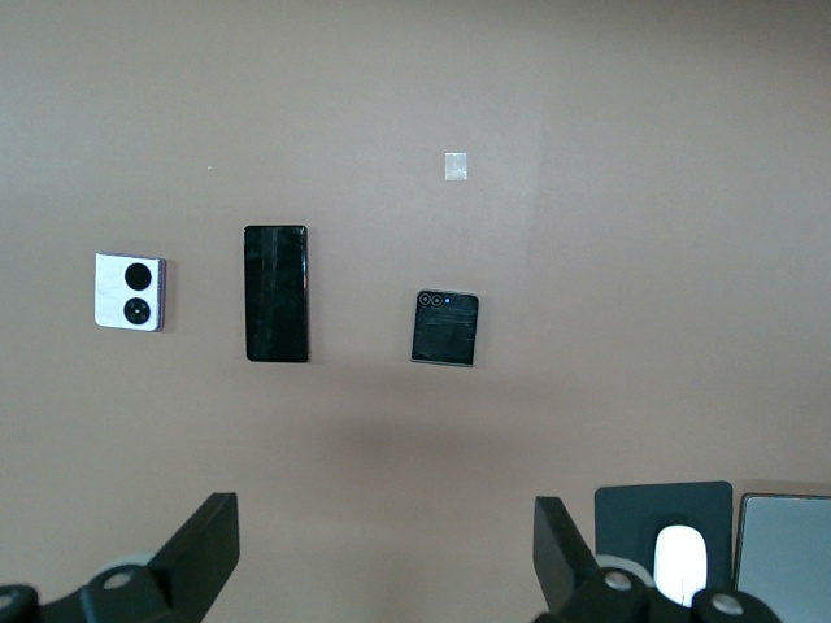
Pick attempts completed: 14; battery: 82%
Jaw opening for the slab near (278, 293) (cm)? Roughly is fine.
7 centimeters
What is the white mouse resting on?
The white mouse is on a dark mouse pad.
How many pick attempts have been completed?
14 attempts
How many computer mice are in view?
one
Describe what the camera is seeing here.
A plain beige surface holds a few phone-like devices, some dark and one pale, along with a small shiny square. Dark gripper parts reach in from the bottom edge, and a mouse on a dark pad sits beside a grey flat panel at the lower right.
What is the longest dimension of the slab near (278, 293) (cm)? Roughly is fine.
16 centimeters
